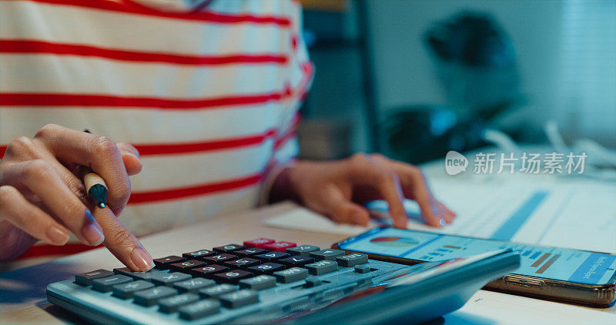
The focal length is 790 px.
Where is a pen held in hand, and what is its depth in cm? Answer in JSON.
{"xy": [95, 185], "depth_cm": 68.8}
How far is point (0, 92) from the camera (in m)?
0.926
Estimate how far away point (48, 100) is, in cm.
95.8
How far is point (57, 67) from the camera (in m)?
0.961
